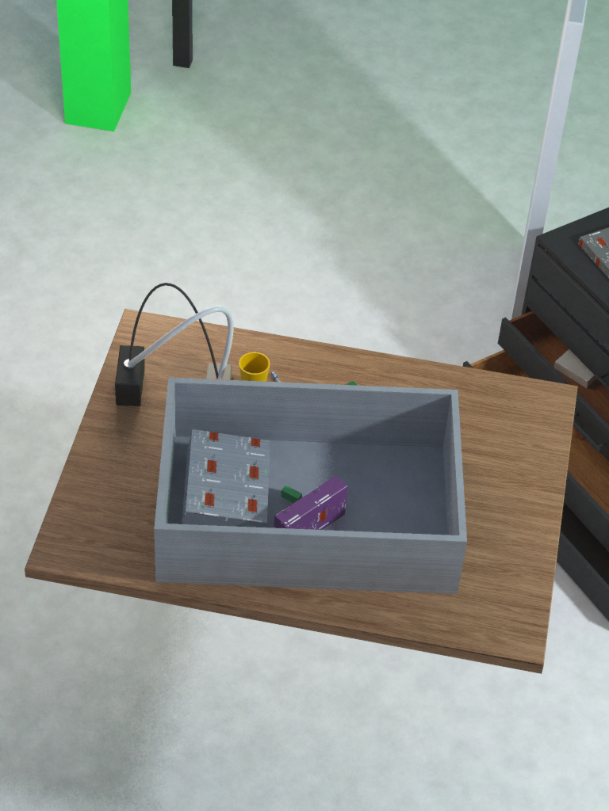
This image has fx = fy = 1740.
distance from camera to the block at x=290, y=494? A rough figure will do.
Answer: The distance between the camera and the block at x=290, y=494 comes out to 12 feet.
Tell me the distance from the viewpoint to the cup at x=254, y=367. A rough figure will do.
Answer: Measured from the camera, the cup at x=254, y=367 is 12 feet away.
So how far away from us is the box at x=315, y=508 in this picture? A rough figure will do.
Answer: The estimated depth of the box at x=315, y=508 from the camera is 11 feet.
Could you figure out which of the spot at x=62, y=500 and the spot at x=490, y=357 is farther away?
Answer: Between the spot at x=490, y=357 and the spot at x=62, y=500, the one that lies farther from the camera is the spot at x=490, y=357.
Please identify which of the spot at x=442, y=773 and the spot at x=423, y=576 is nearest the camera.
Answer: Of the spot at x=442, y=773 and the spot at x=423, y=576, the one in front from the camera's view is the spot at x=423, y=576.
